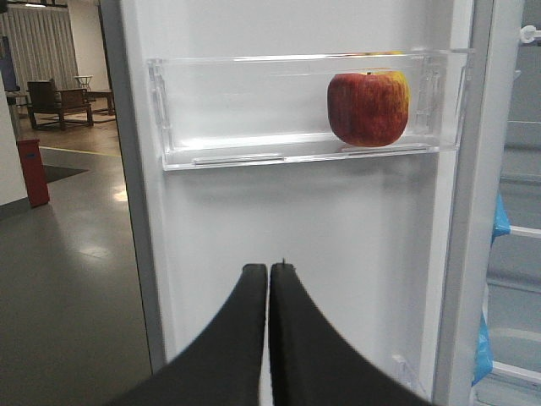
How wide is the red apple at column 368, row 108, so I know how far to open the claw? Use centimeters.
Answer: about 7.2 centimeters
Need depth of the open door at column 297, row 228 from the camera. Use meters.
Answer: about 0.484 meters
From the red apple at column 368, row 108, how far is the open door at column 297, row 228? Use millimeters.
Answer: about 172 millimeters
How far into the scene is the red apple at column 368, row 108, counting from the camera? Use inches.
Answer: about 14.5 inches
